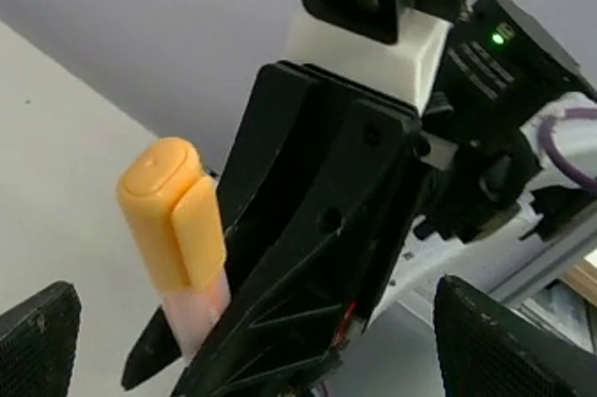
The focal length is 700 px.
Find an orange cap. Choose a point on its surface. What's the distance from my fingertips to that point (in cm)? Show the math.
Where the fingertips would meet: at (251, 294), depth: about 14.9 cm
Orange cap: at (168, 196), depth: about 15.9 cm
Forward = object depth - fingertip depth = 15.9 - 14.9 = 1.0 cm
Right of the fingertips: about -1.9 cm
Down from the fingertips: about -2.1 cm
Straight-line distance = sqrt(forward^2 + right^2 + down^2) = sqrt(1.0^2 + (-1.9)^2 + (-2.1)^2) = 3.0 cm
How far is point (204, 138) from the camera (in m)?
0.857
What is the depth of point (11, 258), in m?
0.580
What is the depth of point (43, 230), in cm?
61.8
